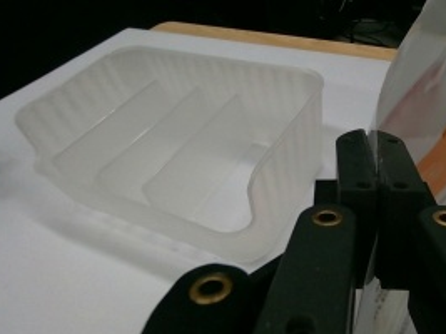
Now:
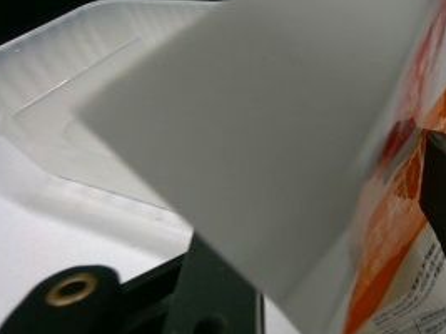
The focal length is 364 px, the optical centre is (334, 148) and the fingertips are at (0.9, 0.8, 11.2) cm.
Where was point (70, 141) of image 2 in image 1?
[103, 185]
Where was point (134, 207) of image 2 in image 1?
[153, 238]
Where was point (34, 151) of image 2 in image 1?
[68, 188]
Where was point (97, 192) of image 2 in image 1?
[120, 222]
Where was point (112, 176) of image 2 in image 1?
[136, 212]
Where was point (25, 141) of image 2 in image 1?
[62, 181]
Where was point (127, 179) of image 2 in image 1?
[150, 215]
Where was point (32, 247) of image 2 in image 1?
[66, 271]
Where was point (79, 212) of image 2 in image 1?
[106, 240]
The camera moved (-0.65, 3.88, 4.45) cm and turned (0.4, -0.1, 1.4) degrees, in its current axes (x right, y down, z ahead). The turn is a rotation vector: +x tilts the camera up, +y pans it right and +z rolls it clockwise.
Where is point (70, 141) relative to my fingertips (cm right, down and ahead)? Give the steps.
In image 1: (103, 185)
Lens distortion: small
Corrected for the turn = (103, 185) rotated by (-0.4, 0.1, -1.4) degrees = (105, 193)
Disparity in y = 193 - 141 = 52 px
Pixels from centre = 193 - 148 = 45 px
Depth = (focal length × move down - pixels from centre × move ahead) / disparity = (364 × 3.88 - 45 × 4.45) / 52 = (1412.32 - 200.25) / 52 = 1212.07 / 52 = 23.3 cm
Right of the camera = (x - centre x) × depth / focal length = (70 - 334) × 23.3 / 364 = -16.9 cm
Down from the camera = (y - centre y) × depth / focal length = (141 - 148) × 23.3 / 364 = -0.4 cm
Offset = (right, down, depth) - fingertips = (-16.9, -0.4, 23.3) - (0.9, 0.8, 11.2) = (-17.8, -1.2, 12.1) cm
Between the fingers? no
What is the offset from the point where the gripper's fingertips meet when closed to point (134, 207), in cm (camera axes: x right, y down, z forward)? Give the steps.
In image 1: (153, 238)
Lens distortion: small
Corrected for the turn = (153, 238) rotated by (-0.4, 0.1, -1.4) degrees = (156, 245)
Disparity in y = 245 - 207 = 38 px
Pixels from centre = 245 - 148 = 97 px
Depth = (focal length × move down - pixels from centre × move ahead) / disparity = (364 × 3.88 - 97 × 4.45) / 38 = (1412.32 - 431.65) / 38 = 980.67 / 38 = 25.8 cm
Right of the camera ≈ -14.3 cm
Down from the camera ≈ 4.3 cm
Offset = (right, down, depth) - fingertips = (-14.3, 4.3, 25.8) - (0.9, 0.8, 11.2) = (-15.2, 3.5, 14.6) cm
Between the fingers? no
